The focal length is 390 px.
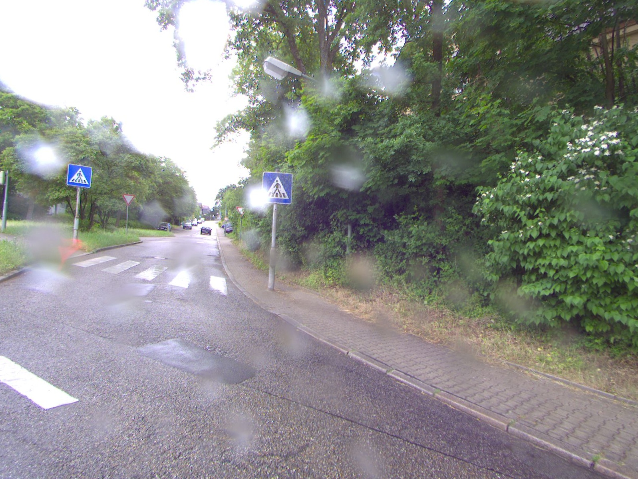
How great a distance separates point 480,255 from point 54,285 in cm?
899

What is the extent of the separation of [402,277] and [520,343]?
10.6 ft

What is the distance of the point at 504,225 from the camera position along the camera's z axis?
6.59 m

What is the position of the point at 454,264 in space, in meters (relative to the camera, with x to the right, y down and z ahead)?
(2.91, 0.52, 8.47)

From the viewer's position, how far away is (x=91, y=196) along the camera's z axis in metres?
21.2

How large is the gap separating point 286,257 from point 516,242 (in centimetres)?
823

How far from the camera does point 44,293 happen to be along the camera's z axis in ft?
23.9

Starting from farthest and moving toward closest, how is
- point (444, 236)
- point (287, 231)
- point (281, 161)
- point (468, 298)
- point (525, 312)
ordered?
1. point (287, 231)
2. point (281, 161)
3. point (444, 236)
4. point (468, 298)
5. point (525, 312)

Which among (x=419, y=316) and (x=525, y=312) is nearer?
(x=525, y=312)

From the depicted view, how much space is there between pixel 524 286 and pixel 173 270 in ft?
36.2

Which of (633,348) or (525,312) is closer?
(633,348)

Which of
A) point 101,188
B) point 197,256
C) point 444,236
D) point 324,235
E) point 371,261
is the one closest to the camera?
point 444,236

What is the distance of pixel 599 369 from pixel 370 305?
4382 millimetres

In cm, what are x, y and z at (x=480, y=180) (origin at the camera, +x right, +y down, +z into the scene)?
(314, -110, 771)

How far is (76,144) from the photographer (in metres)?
17.9

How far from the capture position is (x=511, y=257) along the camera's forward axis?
253 inches

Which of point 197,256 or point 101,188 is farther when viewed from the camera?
point 197,256

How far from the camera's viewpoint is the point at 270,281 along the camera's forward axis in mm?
12695

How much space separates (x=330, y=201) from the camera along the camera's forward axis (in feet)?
36.8

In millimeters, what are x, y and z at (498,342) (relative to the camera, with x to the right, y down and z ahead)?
(2928, 1622, 6400)

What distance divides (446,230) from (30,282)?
926 centimetres

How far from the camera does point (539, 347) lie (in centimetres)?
623

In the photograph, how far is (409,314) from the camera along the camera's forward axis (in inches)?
317
